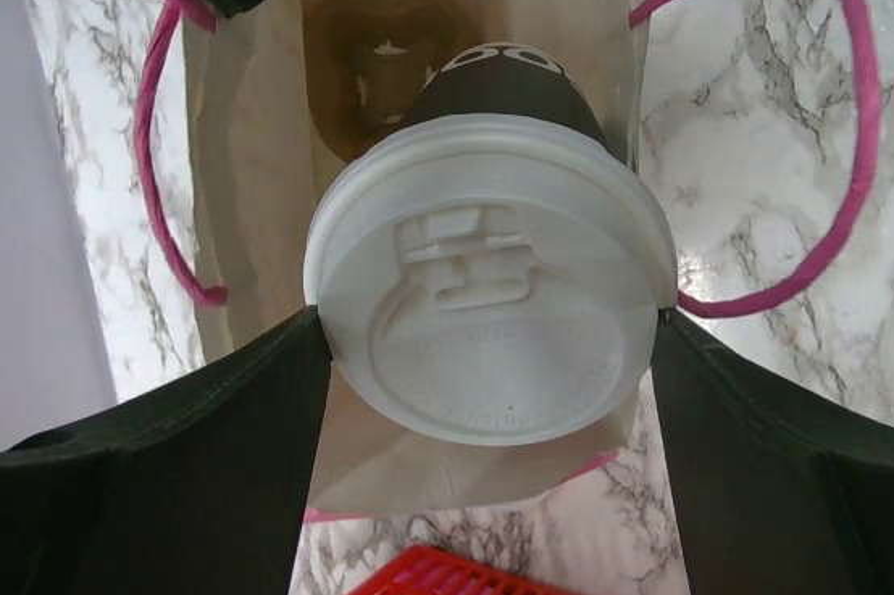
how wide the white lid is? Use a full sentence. The real-world width of the white lid is close to 8.2 centimetres.
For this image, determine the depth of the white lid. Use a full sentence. The white lid is at a depth of 13.3 centimetres.
